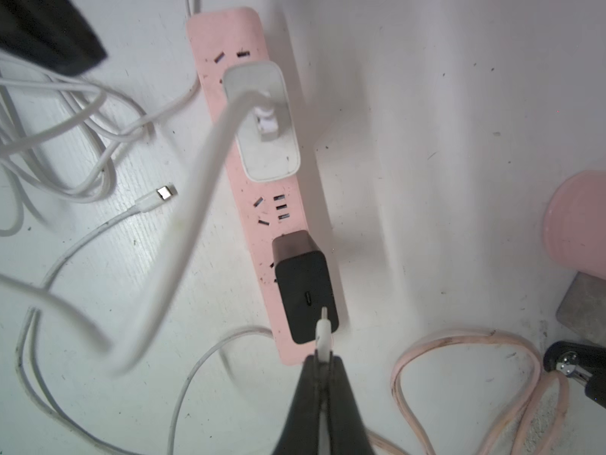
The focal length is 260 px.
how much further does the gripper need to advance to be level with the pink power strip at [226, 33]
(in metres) Along where the gripper points, the separation between its tips and the pink power strip at [226, 33] is 0.121 m.
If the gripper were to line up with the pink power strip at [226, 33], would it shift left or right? To bring the tool in line with the pink power strip at [226, 33], nudge it left.
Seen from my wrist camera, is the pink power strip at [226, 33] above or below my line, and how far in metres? In the gripper frame, the vertical correction needed to align with the pink power strip at [226, 33] is 0.116 m up.
